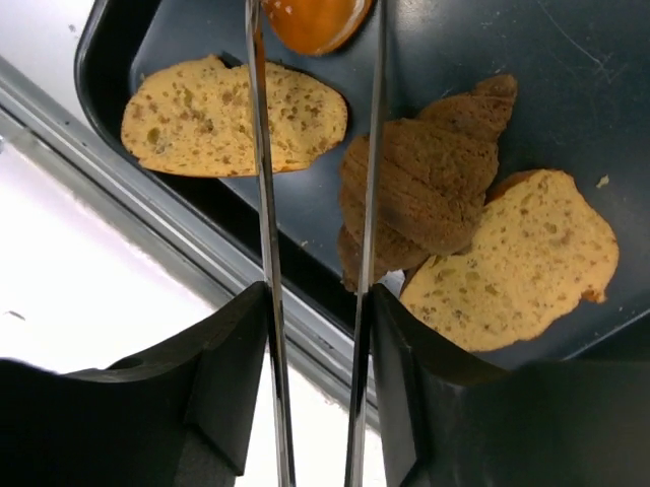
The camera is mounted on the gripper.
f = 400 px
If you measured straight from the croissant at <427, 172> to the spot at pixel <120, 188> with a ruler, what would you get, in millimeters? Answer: Approximately 204 millimeters
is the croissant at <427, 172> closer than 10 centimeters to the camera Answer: Nope
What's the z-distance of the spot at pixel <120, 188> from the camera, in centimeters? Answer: Approximately 26.1 centimeters
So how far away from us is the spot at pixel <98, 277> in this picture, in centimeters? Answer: Approximately 28.4 centimeters
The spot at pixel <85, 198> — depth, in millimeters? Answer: Approximately 259 millimeters
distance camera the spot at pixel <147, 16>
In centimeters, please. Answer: Approximately 20.4 centimeters
